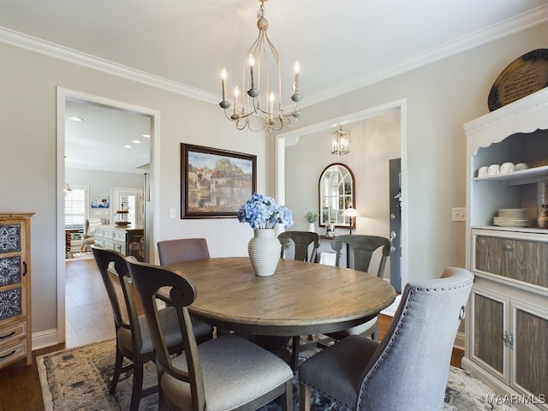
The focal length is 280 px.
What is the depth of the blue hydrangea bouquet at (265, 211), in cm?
177.5
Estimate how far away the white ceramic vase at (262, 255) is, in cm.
174.3
